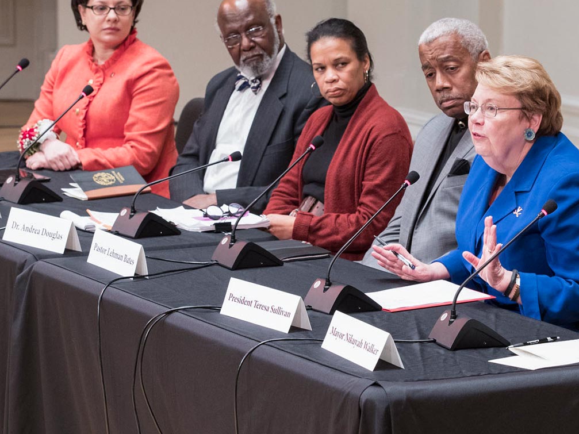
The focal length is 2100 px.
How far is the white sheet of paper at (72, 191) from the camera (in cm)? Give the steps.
Endpoints: (61, 189), (87, 197)
True span ≈ 8.4 cm
Apparent span = √((87 - 61)² + (197 - 189)²) = 27 px
Depth = focal length × true span / apparent span = 2100 × 8.4 / 27 = 653.3 cm
